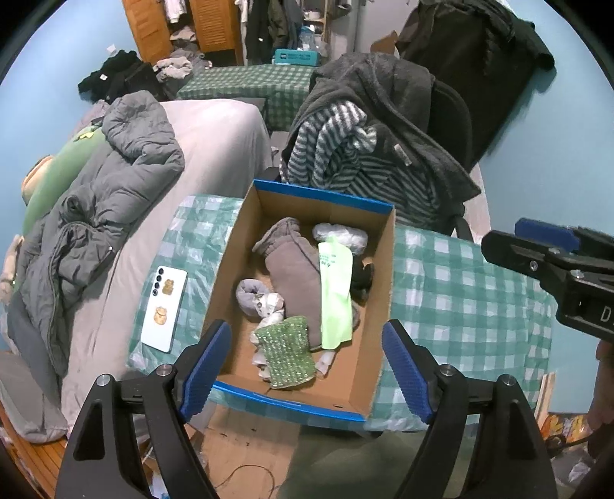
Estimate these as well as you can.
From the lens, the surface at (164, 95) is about 51 inches away.
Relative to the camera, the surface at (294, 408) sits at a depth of 9 inches.
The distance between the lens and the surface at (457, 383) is 3 inches.
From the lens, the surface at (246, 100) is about 49 inches away.
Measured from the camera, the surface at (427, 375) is 3 inches away.
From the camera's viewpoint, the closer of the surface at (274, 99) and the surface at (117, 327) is the surface at (117, 327).
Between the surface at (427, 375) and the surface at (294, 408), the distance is 8 inches.
